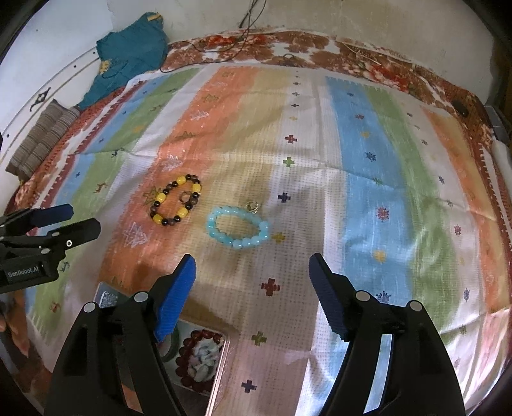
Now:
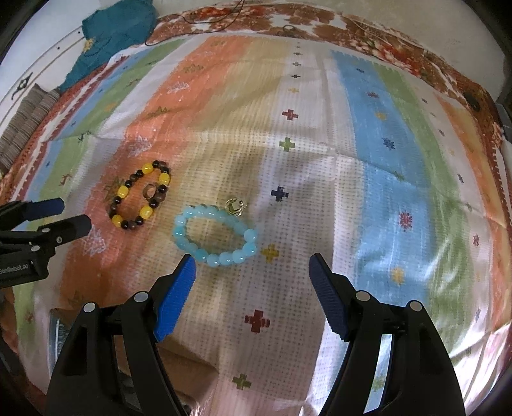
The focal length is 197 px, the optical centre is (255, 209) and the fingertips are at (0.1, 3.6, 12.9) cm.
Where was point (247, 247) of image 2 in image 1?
[262, 234]
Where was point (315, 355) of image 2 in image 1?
[315, 310]
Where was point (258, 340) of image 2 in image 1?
[271, 302]
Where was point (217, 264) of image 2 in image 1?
[240, 247]
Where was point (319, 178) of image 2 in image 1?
[313, 185]
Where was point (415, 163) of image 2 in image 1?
[394, 170]
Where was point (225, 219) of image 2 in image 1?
[245, 216]
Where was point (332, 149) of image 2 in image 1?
[322, 163]
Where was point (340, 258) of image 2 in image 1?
[330, 240]
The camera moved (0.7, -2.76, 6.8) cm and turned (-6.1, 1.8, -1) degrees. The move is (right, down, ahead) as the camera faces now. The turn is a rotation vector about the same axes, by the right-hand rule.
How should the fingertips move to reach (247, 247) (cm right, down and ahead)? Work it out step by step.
Match in image 1: (262, 234)
Lens distortion: small
Corrected for the turn = (262, 234) rotated by (6.1, -1.8, 1) degrees = (256, 213)
Parallax in y = 213 - 247 = -34 px
Pixels from centre = 213 - 209 = 4 px
Depth = (focal length × move down - pixels from centre × move ahead) / parallax = (197 × (-2.76) - 4 × 6.8) / (-34) = (-543.72 - 27.2) / (-34) = -570.92 / (-34) = 16.8 cm
Right of the camera = (x - centre x) × depth / focal length = (247 - 255) × 16.8 / 197 = -0.7 cm
Down from the camera = (y - centre y) × depth / focal length = (247 - 209) × 16.8 / 197 = 3.2 cm
Offset = (right, down, depth) - fingertips = (-0.7, 3.2, 16.8) - (0.1, 3.6, 12.9) = (-0.8, -0.4, 3.9) cm
Is that point where the fingertips would close? no
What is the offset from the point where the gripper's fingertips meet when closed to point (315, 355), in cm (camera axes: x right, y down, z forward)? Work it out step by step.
Match in image 1: (315, 310)
Lens distortion: too large to triangulate
Estimated depth ≈ 11.6 cm
Right of the camera ≈ 4.7 cm
Down from the camera ≈ 11.3 cm
Offset = (right, down, depth) - fingertips = (4.7, 11.3, 11.6) - (0.1, 3.6, 12.9) = (4.6, 7.7, -1.3) cm
Is that point where the fingertips would close? no
